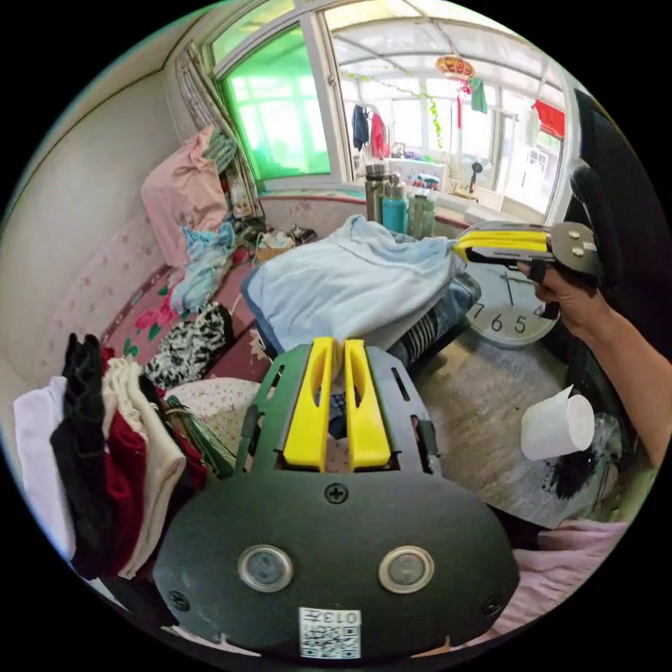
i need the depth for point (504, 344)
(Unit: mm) 322 mm
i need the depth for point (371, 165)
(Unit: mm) 396 mm
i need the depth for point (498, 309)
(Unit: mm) 331 mm
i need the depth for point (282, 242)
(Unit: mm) 908 mm
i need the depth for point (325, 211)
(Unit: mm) 786 mm
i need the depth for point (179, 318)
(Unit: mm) 818 mm
